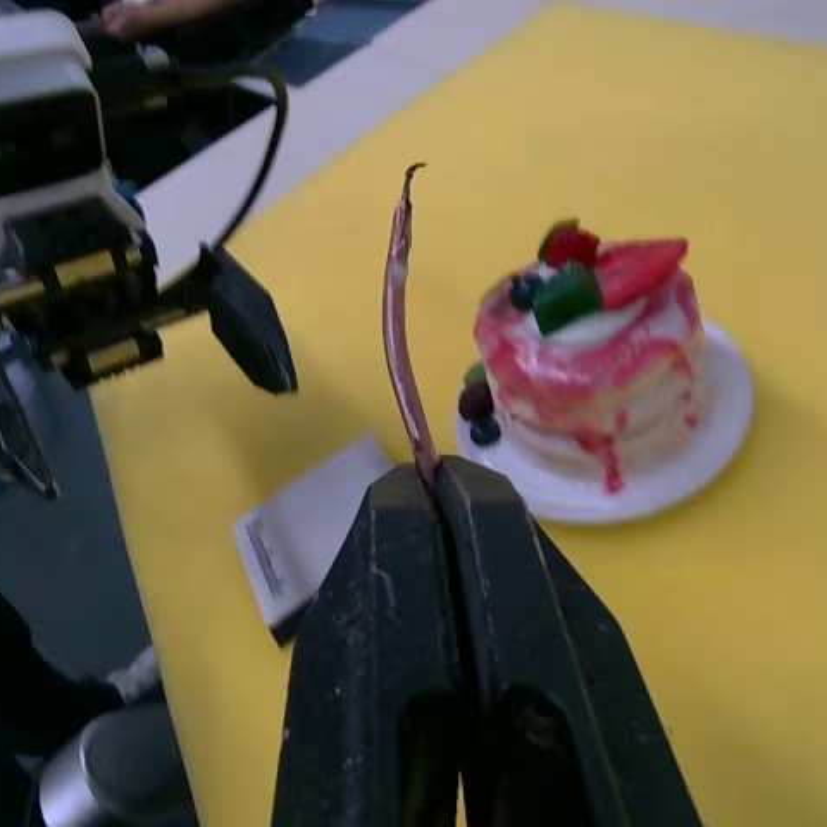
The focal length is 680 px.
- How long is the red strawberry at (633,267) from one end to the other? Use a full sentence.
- The maximum extent of the red strawberry at (633,267) is roughly 1.1in.
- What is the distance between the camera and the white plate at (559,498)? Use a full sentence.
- From the viewpoint of this photo, the white plate at (559,498) is 10.3in away.
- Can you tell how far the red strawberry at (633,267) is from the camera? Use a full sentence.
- From the viewpoint of this photo, the red strawberry at (633,267) is 8.9in away.
